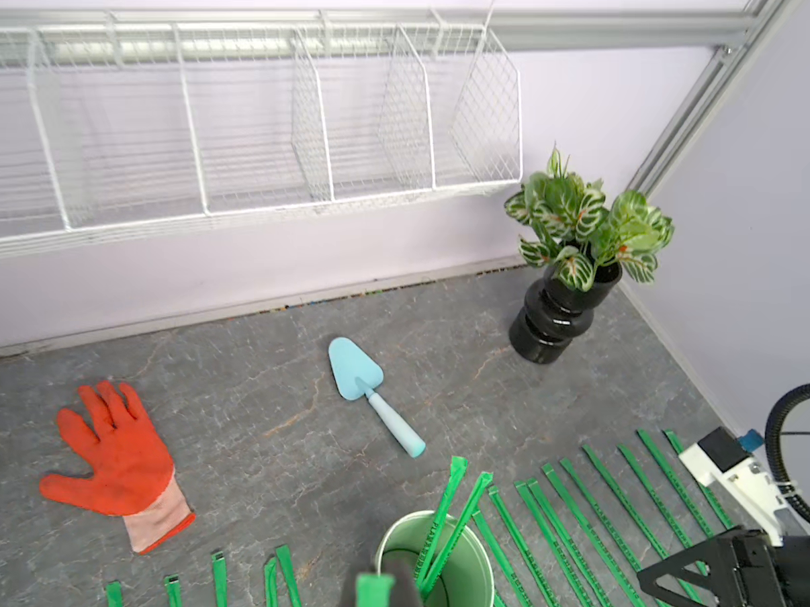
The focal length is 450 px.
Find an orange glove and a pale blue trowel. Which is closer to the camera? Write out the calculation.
Orange glove: at (130, 489), depth ≈ 54.1 cm
Pale blue trowel: at (358, 375), depth ≈ 67.2 cm
Comparison: 54.1 < 67.2
Closer to the camera: orange glove
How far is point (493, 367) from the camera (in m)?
0.724
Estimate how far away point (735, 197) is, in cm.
68.7
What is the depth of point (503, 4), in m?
0.505
